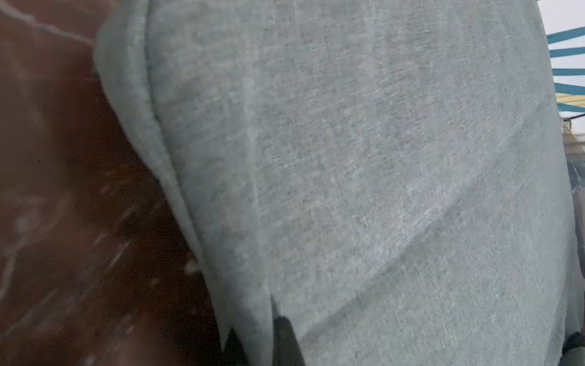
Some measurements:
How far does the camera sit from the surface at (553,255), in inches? 11.0 inches
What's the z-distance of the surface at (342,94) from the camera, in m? 0.110 meters
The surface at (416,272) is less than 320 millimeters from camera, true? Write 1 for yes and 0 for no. 1
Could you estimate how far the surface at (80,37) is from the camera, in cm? 9.1 centimeters
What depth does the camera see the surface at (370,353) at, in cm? 12.3 centimeters
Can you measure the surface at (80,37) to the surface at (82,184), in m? 0.038 meters
